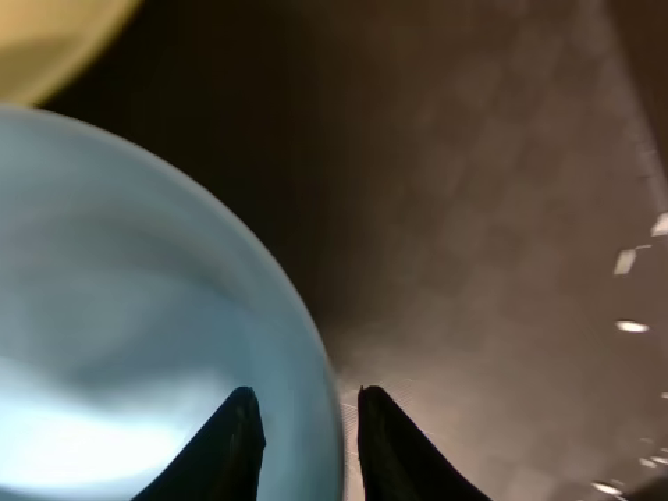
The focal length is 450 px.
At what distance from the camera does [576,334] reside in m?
0.132

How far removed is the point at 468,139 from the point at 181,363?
0.094m

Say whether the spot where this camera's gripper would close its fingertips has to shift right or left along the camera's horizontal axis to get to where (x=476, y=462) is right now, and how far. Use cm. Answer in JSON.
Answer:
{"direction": "right", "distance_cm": 4.8}

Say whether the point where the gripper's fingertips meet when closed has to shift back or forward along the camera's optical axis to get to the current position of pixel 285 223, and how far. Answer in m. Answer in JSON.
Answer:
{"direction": "forward", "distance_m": 0.022}

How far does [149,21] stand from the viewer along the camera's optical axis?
0.353 ft

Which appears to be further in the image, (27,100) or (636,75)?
(636,75)

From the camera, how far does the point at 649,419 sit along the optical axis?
0.452 ft

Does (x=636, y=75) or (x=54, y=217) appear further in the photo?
(x=636, y=75)

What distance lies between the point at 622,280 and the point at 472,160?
5.6 cm

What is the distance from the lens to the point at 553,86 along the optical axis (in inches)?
4.82

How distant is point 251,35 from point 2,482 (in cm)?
13.1

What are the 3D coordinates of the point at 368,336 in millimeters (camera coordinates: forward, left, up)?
(123, -9, -23)

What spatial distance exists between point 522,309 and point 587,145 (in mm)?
48

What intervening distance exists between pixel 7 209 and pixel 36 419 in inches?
2.14

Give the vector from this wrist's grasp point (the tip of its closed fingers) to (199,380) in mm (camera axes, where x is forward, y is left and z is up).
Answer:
(19, 27, 1)

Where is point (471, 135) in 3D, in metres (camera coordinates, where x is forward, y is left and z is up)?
(0.121, -0.036, 0.030)

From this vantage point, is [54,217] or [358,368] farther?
[358,368]

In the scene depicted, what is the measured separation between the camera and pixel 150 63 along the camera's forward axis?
109mm

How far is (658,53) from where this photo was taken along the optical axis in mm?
119

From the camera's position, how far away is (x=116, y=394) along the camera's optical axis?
4.40 inches

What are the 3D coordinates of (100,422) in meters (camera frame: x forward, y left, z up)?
(0.112, 0.060, -0.044)

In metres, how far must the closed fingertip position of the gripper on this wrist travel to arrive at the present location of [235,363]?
0.026

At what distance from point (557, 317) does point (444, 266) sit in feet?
0.119

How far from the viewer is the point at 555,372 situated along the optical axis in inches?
5.20

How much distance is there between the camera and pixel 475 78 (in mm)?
120
